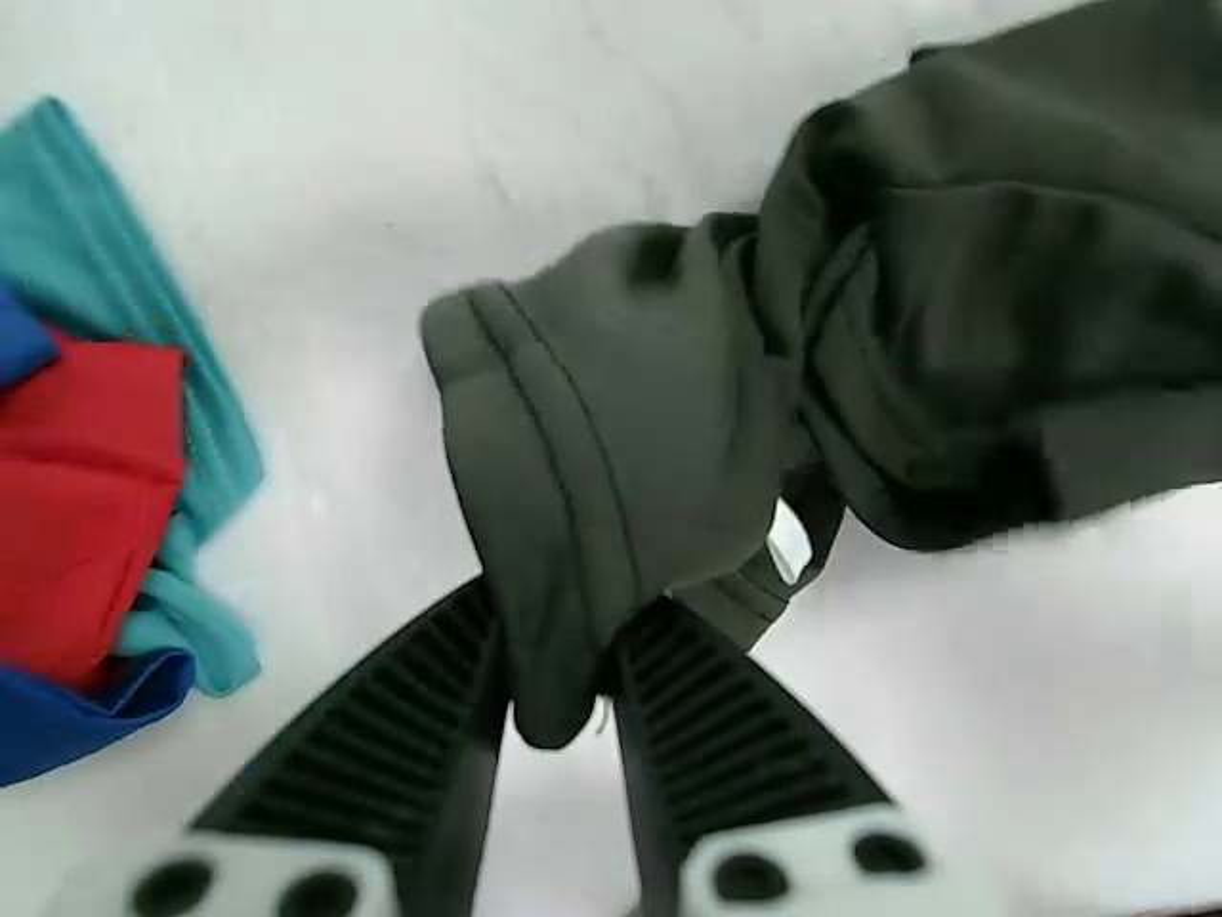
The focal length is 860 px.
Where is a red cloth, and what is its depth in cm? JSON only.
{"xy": [90, 430], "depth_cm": 21.9}
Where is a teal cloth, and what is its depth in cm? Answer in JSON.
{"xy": [79, 256], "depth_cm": 23.5}
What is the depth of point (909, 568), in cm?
25.0
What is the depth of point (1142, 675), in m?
0.254
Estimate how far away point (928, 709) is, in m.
0.259
